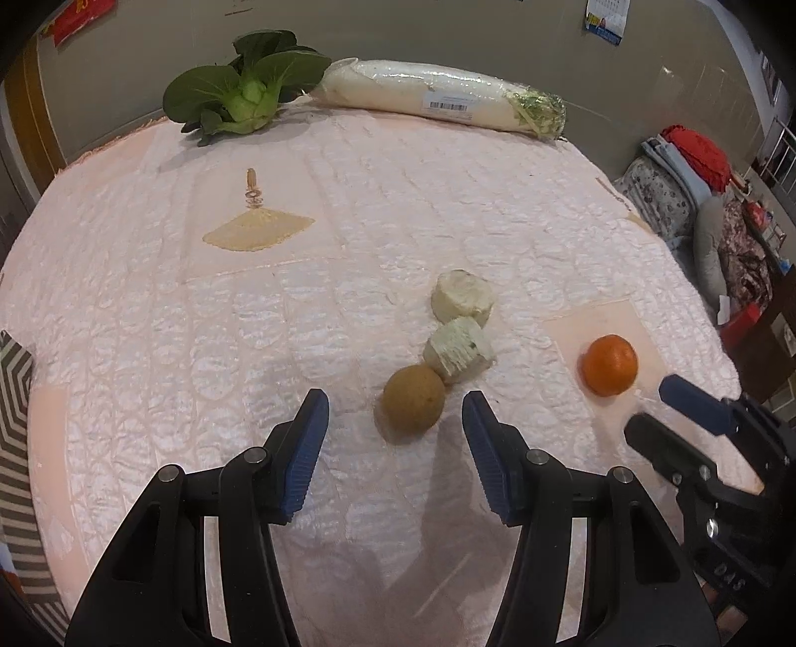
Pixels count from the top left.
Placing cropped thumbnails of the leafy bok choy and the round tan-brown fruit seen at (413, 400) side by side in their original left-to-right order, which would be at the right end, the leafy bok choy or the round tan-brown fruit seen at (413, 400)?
the round tan-brown fruit
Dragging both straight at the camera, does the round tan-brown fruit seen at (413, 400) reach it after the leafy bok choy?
no
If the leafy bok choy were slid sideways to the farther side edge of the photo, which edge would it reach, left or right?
right
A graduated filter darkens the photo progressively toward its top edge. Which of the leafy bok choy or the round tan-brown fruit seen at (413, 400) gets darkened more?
the leafy bok choy
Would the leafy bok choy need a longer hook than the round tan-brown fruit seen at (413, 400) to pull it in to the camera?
yes
